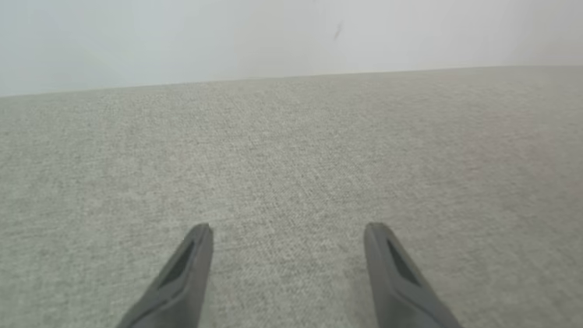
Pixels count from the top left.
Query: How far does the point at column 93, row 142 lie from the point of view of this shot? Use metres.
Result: 0.171 m
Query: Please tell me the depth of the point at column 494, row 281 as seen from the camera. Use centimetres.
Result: 10.5 cm
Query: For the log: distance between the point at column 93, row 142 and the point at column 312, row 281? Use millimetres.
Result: 125 mm
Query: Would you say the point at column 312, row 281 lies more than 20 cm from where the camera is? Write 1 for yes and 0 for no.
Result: 0
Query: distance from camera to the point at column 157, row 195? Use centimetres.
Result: 13.3 cm
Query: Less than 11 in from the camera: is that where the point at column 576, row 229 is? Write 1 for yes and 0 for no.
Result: 1
